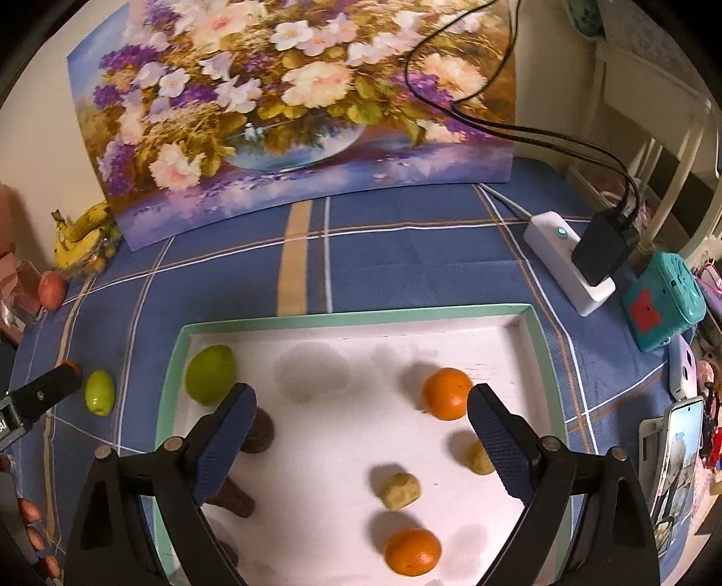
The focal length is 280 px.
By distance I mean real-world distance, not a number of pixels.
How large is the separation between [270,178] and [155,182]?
16.8cm

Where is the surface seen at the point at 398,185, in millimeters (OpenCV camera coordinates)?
(48, -155, 317)

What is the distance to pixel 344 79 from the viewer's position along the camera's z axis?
219mm

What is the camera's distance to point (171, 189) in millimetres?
281

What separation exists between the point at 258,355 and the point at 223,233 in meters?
0.186

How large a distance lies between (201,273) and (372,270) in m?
0.192

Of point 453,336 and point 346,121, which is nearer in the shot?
point 453,336

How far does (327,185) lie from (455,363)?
0.249 m

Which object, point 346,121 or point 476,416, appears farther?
point 346,121

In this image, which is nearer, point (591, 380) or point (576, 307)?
point (591, 380)

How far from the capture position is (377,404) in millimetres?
188

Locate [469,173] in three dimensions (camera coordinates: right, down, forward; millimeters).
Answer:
(141, -176, 306)

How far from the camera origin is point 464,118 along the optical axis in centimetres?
24.7

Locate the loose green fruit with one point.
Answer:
[100, 393]

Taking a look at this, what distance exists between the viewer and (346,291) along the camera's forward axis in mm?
237

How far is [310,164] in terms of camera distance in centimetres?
29.0

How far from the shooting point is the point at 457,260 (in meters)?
0.251

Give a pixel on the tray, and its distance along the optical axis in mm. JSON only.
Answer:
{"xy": [361, 315], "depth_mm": 199}

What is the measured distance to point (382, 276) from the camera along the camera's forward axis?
0.244m
